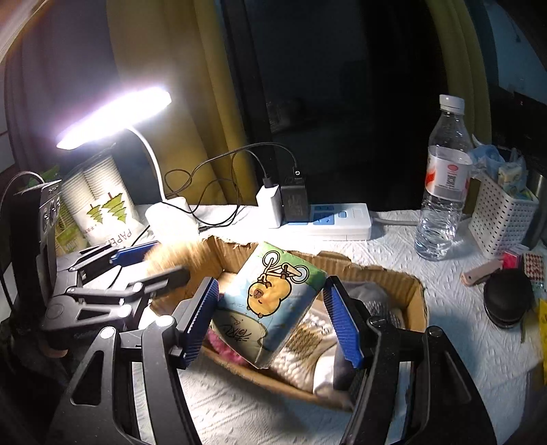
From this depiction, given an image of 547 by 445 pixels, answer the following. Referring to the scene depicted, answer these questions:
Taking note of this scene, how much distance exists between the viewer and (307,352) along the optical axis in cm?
16.5

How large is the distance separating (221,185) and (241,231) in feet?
0.835

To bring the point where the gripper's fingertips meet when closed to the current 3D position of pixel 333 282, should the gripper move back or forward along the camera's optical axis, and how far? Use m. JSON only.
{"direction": "back", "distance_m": 0.022}

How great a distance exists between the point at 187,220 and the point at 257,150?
31.0 cm

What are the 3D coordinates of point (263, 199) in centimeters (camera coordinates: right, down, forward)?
(-1.2, -3.7, 31.5)

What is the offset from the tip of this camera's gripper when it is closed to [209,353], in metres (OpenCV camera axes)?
(-0.052, 0.070, 0.014)

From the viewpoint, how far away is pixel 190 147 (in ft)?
1.567

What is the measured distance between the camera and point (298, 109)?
0.612 m

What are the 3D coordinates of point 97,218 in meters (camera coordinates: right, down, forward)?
(-0.349, -0.010, 0.317)

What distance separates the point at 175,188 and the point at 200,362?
1.485ft

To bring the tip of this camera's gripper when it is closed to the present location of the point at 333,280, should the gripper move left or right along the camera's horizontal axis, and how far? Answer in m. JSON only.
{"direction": "right", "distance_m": 0.033}

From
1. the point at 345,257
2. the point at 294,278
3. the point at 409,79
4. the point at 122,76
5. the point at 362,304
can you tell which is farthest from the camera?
the point at 409,79

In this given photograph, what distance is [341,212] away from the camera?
342 millimetres

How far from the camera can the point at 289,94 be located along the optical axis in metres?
0.587

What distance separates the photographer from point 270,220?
1.098 ft

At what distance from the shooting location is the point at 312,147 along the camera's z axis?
2.223ft

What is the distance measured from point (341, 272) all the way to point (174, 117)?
1.570 ft

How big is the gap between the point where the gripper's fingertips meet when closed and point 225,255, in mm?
165

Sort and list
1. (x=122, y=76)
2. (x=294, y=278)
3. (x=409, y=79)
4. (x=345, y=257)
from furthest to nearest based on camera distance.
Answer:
(x=409, y=79), (x=122, y=76), (x=345, y=257), (x=294, y=278)

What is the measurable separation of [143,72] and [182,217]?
36.8 cm

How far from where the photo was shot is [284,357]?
0.532ft

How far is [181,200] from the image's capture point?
38.3cm

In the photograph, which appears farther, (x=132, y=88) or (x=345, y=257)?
(x=132, y=88)

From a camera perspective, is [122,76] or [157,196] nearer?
[122,76]

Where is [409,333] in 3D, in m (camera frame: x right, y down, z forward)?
(0.061, 0.048, 0.069)

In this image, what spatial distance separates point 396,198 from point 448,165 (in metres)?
0.642

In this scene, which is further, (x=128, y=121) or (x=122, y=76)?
(x=122, y=76)
